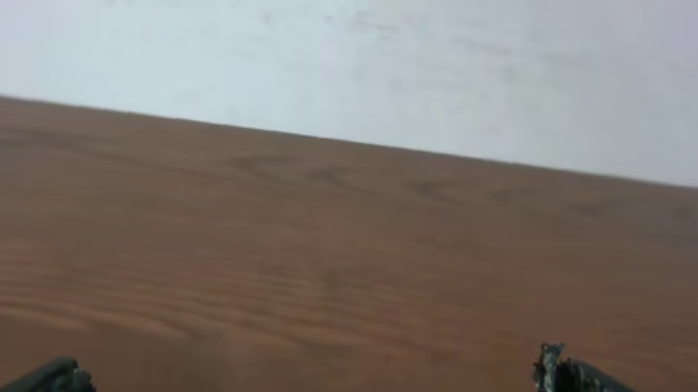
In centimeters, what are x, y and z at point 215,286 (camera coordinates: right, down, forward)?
(-9.9, 6.7, 35.7)

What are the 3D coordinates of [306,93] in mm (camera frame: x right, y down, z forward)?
(-54, -126, 606)

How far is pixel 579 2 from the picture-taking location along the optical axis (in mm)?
581

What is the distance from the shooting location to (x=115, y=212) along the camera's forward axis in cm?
41.6

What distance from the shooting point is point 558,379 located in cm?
9.7

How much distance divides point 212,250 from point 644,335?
34.8cm

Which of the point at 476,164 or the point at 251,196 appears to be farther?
the point at 476,164

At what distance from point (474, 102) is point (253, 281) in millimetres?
395

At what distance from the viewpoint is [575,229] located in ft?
1.708

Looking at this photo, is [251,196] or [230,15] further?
[230,15]

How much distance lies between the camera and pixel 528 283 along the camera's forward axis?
1.389ft

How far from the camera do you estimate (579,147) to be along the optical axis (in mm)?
676

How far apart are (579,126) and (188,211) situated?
51.2cm

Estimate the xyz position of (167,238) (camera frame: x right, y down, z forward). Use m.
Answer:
(-0.151, 0.035, 0.398)

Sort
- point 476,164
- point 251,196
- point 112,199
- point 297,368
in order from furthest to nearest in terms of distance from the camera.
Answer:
point 476,164, point 251,196, point 112,199, point 297,368

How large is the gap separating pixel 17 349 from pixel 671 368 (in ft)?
1.452

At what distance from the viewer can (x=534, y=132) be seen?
660 millimetres

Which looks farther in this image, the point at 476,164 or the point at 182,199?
the point at 476,164

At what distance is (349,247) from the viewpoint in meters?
0.427

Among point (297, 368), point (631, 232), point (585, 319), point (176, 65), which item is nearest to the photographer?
point (297, 368)

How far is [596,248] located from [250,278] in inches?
13.42

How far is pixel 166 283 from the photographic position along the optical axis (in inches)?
13.82

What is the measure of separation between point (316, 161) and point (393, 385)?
311 millimetres
